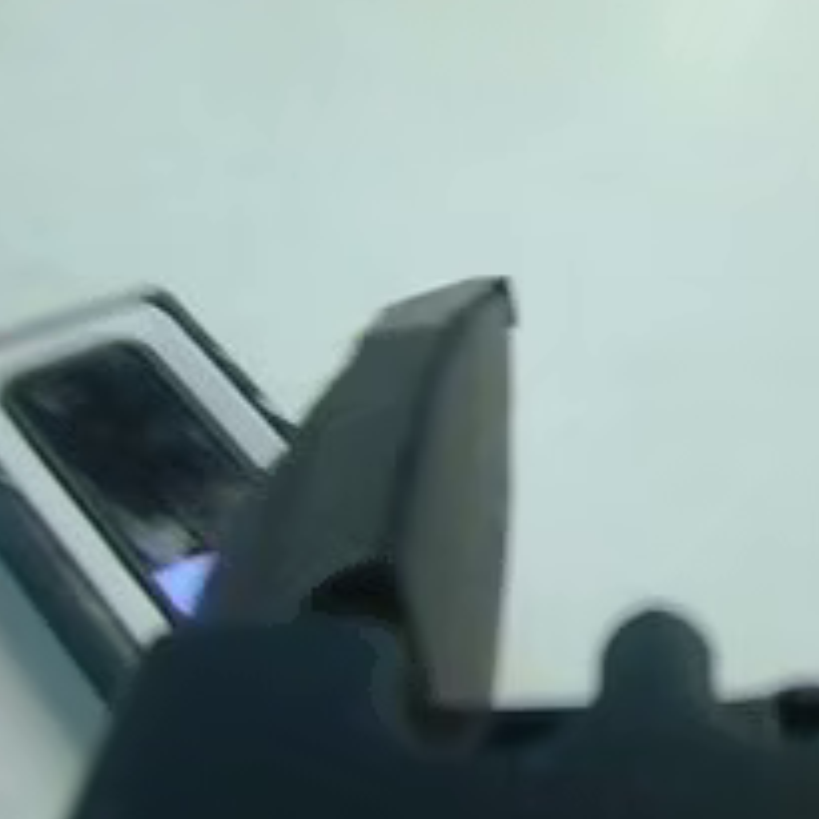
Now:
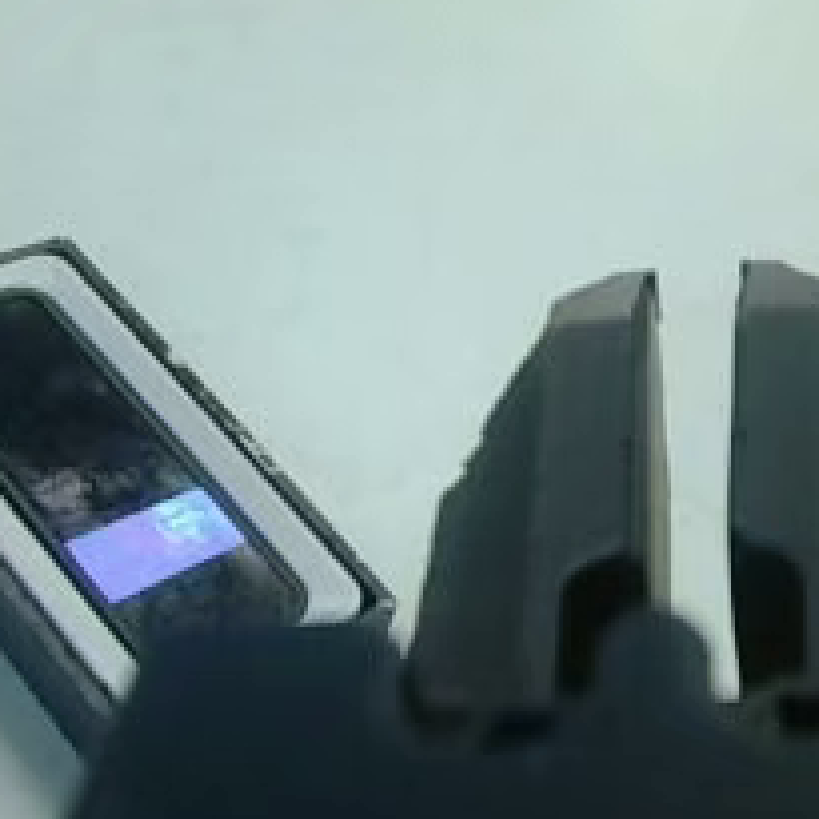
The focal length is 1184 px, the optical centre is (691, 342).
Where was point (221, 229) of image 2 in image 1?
[306, 277]
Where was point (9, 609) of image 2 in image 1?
[113, 659]
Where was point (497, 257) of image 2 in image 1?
[575, 304]
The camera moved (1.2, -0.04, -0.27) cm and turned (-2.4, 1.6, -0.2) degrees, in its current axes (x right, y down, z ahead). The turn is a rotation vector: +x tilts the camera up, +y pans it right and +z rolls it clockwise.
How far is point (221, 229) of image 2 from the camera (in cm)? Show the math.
Same point in image 1: (306, 277)
Lens distortion: small
Corrected for the turn = (306, 277) rotated by (2.4, -1.6, 0.2) degrees = (268, 225)
Disparity in x = 268 − 221 = 47 px
Pixels from centre = 268 − 691 = -423 px
Depth = (focal length × move right − pixels from centre × move ahead) / disparity = (1184 × 1.2 − (-423) × (-0.27)) / 47 = (1420.8 − 114.21) / 47 = 1306.59 / 47 = 27.8 cm
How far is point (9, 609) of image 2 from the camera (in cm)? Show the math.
Same point in image 1: (113, 659)
Lens distortion: small
Corrected for the turn = (113, 659) rotated by (2.4, -1.6, 0.2) degrees = (77, 608)
Disparity in x = 77 − 9 = 68 px
Pixels from centre = 77 − 691 = -614 px
Depth = (focal length × move right − pixels from centre × move ahead) / disparity = (1184 × 1.2 − (-614) × (-0.27)) / 68 = (1420.8 − 165.78) / 68 = 1255.02 / 68 = 18.5 cm
